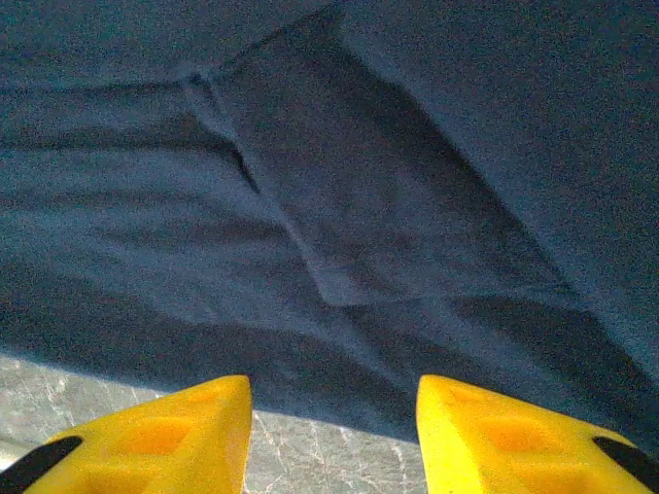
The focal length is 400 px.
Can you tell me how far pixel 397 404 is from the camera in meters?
0.17

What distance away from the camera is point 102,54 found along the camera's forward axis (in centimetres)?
17.3

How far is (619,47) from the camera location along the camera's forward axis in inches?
4.68

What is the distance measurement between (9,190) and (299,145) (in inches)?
6.38

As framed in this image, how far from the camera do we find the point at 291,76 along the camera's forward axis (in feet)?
0.48

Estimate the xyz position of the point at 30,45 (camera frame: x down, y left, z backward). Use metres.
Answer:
(-0.089, 0.137, -0.180)

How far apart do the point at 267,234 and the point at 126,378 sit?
11.1 centimetres

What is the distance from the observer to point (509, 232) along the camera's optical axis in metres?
0.14

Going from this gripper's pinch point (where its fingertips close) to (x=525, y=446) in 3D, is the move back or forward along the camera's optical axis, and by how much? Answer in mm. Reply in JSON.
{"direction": "back", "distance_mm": 22}

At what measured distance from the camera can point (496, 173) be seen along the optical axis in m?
0.13

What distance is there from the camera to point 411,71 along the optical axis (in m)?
0.14

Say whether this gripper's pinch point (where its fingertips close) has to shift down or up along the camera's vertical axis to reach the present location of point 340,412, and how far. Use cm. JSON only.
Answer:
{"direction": "down", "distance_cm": 4.1}

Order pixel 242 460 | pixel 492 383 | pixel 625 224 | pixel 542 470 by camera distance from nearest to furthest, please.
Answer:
pixel 542 470, pixel 242 460, pixel 625 224, pixel 492 383

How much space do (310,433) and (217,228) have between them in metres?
0.10

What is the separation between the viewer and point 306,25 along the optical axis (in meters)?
0.14

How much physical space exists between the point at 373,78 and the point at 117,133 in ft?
0.39

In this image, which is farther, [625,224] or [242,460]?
[625,224]

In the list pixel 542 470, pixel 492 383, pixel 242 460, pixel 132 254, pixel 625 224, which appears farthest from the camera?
pixel 132 254

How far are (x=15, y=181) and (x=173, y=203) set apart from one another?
0.303 ft

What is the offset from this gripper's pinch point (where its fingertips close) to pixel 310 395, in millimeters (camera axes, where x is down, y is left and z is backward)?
(34, 11, -89)

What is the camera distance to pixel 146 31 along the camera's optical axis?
0.544ft

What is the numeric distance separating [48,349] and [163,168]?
0.399 ft

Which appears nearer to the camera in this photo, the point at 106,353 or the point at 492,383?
the point at 492,383

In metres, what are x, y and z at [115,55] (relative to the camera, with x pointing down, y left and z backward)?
(-0.081, 0.094, -0.172)

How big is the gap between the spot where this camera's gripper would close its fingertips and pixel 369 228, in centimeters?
7.8

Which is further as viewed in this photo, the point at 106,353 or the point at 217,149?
the point at 106,353

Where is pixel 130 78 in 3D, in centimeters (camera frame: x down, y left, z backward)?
(-7.1, 8.8, -17.2)
